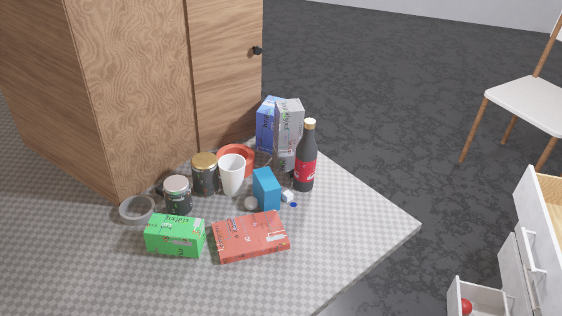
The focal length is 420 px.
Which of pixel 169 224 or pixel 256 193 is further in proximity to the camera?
pixel 256 193

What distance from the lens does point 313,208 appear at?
118.5cm

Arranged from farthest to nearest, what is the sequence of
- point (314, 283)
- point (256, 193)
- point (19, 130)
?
point (19, 130)
point (256, 193)
point (314, 283)

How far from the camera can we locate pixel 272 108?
1.29 m

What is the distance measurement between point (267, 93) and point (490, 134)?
147.4cm

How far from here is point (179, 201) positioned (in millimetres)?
1095

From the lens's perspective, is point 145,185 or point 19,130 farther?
point 19,130

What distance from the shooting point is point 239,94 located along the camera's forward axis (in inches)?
51.22

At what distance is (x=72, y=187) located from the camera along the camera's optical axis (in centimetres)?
120.2

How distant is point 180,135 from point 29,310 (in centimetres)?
57.0

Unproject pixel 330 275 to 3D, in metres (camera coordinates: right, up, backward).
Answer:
(0.120, -0.282, -1.016)

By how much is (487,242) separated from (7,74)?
199.8 cm

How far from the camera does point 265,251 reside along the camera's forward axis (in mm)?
1046

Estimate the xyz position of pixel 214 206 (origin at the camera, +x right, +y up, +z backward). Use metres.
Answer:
(-0.185, -0.134, -1.172)

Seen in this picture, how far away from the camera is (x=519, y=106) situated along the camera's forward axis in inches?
81.37

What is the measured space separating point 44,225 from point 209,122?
525mm

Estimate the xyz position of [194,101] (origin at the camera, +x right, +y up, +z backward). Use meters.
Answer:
(-0.253, 0.165, -1.232)

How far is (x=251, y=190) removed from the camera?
4.027 feet

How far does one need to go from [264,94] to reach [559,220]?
1997 mm

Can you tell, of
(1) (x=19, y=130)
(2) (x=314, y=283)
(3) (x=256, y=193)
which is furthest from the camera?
(1) (x=19, y=130)

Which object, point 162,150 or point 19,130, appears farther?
point 19,130

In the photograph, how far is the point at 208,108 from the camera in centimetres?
126.3

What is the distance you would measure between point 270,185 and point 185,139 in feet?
1.06
